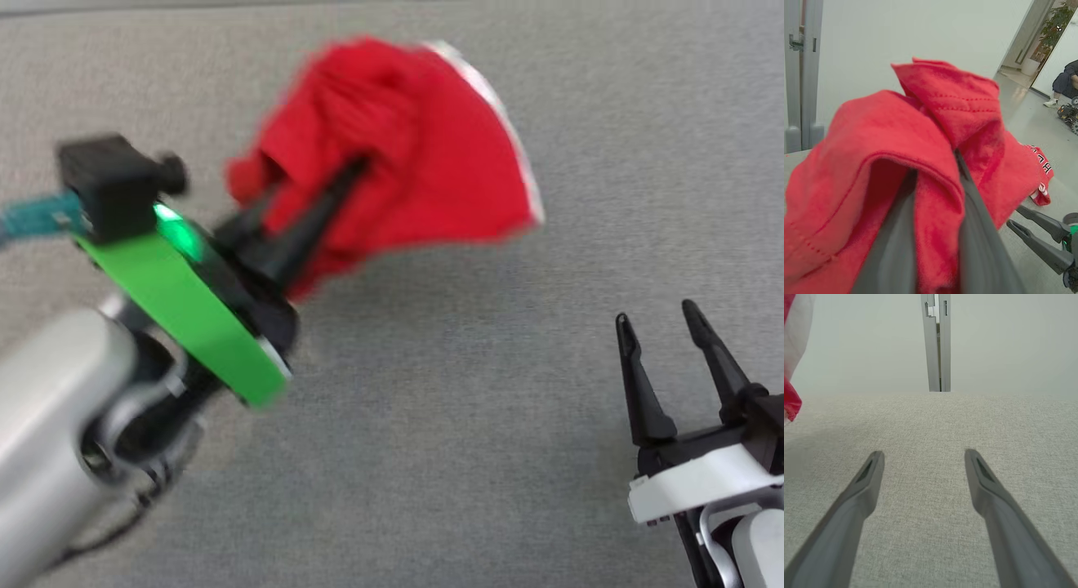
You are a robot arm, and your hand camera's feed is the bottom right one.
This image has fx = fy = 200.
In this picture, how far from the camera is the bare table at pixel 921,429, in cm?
26.8 cm

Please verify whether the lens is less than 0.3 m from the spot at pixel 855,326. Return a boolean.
false

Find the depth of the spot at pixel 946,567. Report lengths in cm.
13.9 cm

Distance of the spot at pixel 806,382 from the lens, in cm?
79.0 cm

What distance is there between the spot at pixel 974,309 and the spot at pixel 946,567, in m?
0.610 m

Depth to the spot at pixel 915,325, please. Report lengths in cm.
59.2 cm

